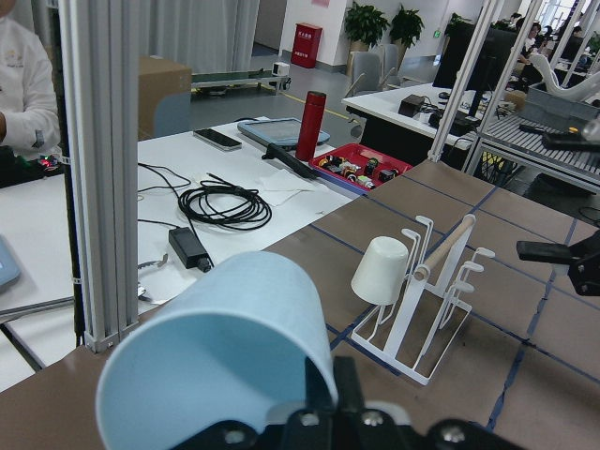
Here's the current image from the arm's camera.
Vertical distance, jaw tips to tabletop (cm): 35.6
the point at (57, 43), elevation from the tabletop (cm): 38.3
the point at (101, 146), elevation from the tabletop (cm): 29.2
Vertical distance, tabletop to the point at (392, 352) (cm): 2.1
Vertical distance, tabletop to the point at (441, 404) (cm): 0.0
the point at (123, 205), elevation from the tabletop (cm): 21.6
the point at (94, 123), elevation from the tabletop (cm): 31.6
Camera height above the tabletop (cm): 48.4
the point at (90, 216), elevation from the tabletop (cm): 21.5
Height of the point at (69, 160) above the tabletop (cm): 26.8
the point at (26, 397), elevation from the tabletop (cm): 0.0
